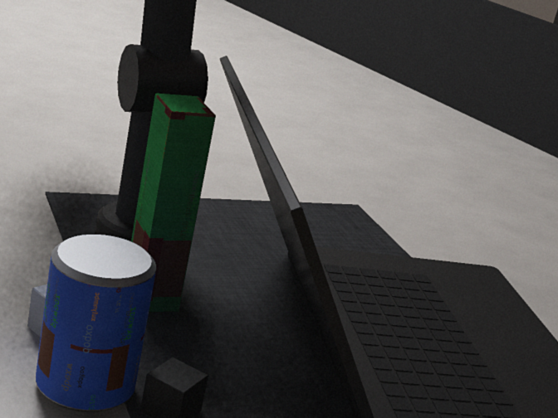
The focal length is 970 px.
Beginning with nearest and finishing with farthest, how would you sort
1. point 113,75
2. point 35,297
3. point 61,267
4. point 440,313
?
point 61,267 < point 35,297 < point 440,313 < point 113,75

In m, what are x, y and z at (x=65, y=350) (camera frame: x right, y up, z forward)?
(-0.149, -0.098, 0.668)

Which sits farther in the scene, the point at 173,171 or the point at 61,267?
the point at 173,171

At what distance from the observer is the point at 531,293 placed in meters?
1.05

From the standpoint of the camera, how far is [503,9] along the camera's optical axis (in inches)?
63.74

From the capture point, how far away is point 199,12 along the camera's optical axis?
2.03m

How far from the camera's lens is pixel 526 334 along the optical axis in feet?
3.03

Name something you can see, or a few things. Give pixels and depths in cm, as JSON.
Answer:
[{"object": "cube", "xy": [173, 391], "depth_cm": 68.4}, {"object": "laptop", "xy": [421, 323], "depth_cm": 89.8}, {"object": "box", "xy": [172, 191], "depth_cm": 79.5}, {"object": "can", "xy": [94, 322], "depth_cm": 65.7}]

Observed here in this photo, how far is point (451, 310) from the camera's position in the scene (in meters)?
0.94

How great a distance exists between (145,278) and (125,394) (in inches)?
3.75

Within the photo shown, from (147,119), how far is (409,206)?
454 mm

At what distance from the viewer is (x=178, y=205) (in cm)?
80.3

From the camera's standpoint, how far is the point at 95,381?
67.6 centimetres

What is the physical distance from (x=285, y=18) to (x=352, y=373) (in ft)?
4.87

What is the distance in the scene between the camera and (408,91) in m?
1.77

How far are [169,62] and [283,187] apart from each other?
10.79 inches

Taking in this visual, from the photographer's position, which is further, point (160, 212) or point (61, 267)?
point (160, 212)

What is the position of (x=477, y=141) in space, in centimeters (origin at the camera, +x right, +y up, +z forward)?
(31.7, 10.8, 155.8)
